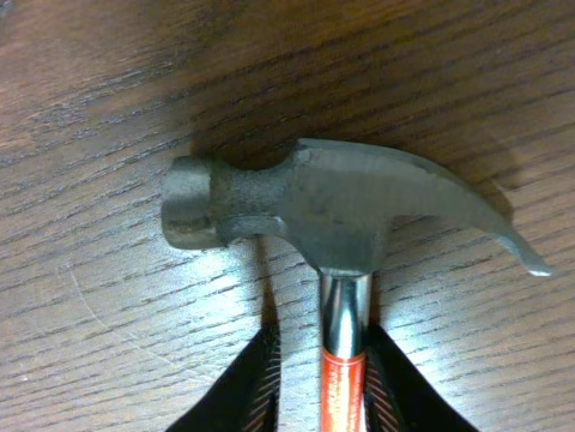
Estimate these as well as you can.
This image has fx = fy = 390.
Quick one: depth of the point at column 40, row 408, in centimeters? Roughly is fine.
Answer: 11
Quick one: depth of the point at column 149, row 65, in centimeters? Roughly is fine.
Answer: 7
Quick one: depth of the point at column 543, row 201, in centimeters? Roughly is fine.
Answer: 7
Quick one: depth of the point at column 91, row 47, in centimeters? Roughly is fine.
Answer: 7
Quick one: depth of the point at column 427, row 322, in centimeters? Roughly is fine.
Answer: 9
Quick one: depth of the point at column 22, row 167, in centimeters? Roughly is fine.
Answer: 8
